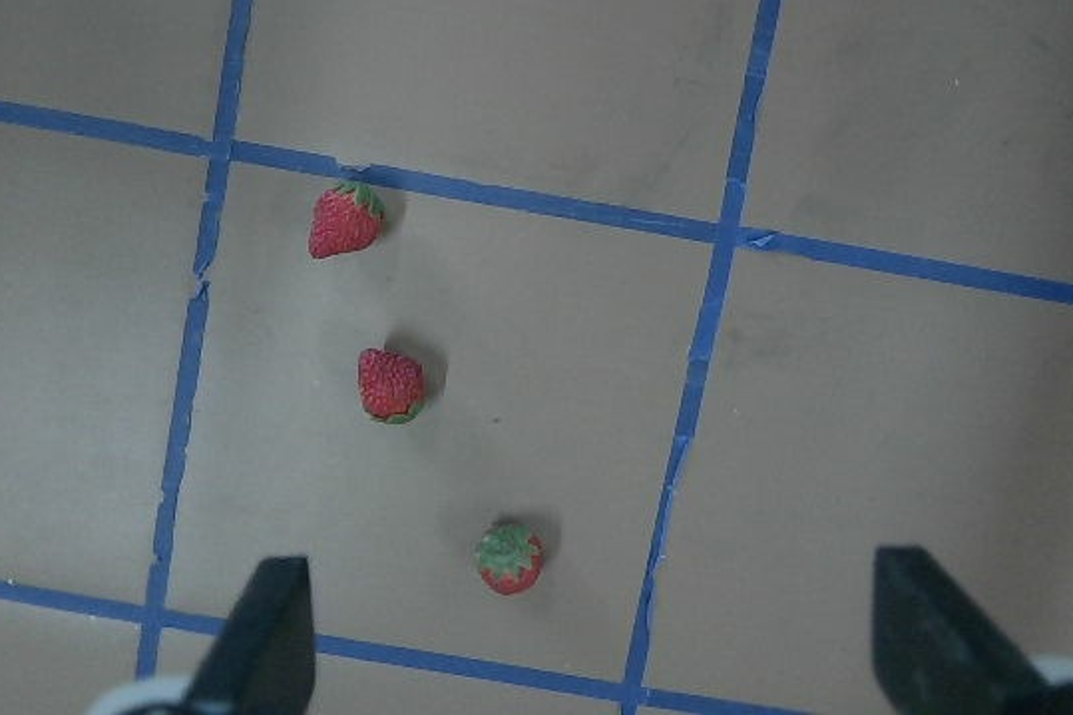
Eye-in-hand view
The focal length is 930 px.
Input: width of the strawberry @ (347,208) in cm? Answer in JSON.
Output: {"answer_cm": 3.1}
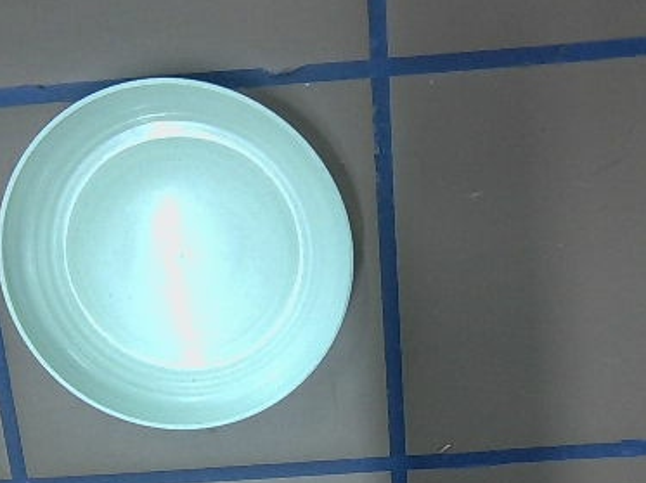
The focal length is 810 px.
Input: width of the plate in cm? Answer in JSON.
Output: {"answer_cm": 19.6}
